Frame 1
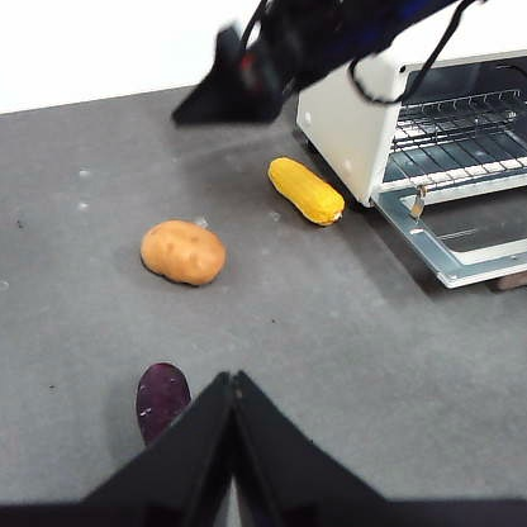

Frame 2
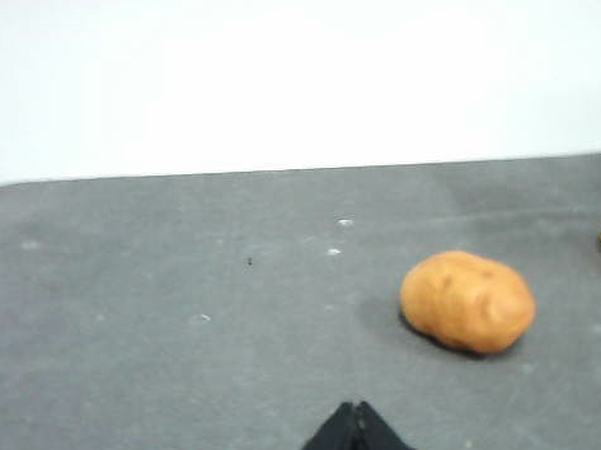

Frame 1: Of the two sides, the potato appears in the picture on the left.
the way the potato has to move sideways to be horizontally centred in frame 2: left.
